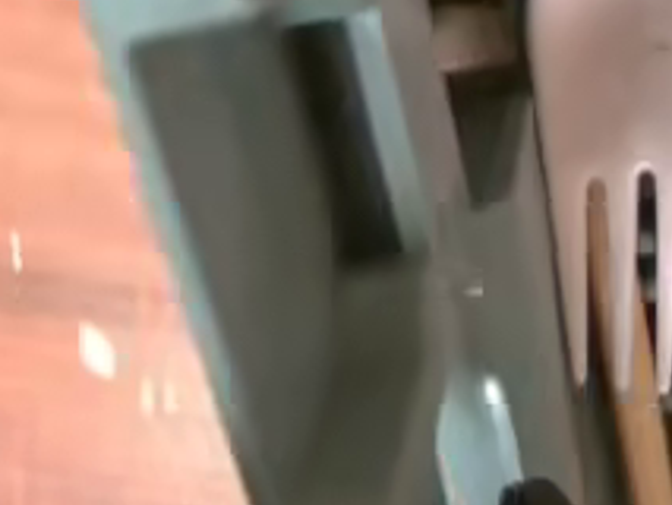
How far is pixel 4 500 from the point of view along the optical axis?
214 millimetres

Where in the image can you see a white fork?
[638, 71]

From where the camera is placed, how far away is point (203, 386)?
19.0cm

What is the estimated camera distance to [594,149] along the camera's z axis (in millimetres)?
128

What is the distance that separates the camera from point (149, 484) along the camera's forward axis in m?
0.204

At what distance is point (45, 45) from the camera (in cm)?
16.6

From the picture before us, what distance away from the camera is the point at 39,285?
7.40 inches

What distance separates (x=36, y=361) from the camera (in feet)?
0.643
